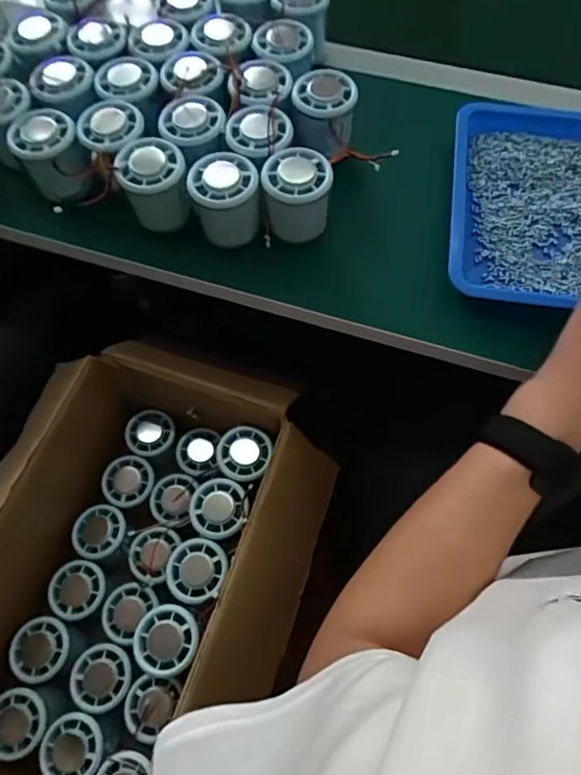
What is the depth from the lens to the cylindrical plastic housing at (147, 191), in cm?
44.5
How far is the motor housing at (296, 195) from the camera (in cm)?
43.7
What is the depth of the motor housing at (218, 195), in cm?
43.8
